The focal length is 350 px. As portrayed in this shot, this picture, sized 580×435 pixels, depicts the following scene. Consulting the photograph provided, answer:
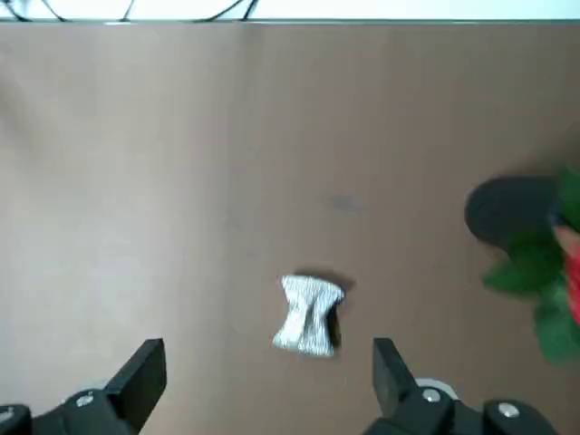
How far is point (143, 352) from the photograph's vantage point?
0.12 m

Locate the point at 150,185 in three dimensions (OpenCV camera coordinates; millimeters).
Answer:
(-216, -52, 540)

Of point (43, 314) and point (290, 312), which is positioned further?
point (43, 314)

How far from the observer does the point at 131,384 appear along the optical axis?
0.359ft

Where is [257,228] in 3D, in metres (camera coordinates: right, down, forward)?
(-0.050, 0.015, 0.530)

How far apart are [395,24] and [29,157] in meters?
0.59

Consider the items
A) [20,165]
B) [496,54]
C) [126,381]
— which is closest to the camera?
[126,381]

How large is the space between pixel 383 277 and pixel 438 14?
37.6 centimetres

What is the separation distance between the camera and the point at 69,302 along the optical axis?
1.877 feet

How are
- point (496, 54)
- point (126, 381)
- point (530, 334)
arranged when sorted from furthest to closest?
point (530, 334) → point (496, 54) → point (126, 381)

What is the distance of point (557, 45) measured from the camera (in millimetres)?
466

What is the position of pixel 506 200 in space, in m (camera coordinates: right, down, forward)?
(0.295, -0.025, 0.478)

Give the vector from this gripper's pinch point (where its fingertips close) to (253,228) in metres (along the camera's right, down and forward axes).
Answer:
(-0.049, -0.040, 0.376)

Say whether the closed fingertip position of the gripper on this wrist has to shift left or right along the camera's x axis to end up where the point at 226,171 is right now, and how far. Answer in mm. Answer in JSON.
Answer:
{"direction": "left", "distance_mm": 89}

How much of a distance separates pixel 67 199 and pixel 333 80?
454 mm

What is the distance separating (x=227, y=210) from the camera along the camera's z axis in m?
0.53

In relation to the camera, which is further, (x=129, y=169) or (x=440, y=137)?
(x=129, y=169)

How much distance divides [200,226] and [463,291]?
0.40 meters

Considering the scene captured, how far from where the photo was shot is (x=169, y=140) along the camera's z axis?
0.53 meters

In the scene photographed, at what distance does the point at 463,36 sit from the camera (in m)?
0.48

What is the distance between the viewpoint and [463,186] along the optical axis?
0.50 meters

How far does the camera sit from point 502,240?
48.5cm

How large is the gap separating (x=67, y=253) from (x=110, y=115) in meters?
0.23

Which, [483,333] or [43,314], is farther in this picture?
[43,314]

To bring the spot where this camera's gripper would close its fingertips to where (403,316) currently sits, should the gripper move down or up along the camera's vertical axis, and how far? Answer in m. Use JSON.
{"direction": "down", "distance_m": 0.091}

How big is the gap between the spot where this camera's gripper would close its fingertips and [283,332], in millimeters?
403

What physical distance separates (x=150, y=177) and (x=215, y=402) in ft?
1.23
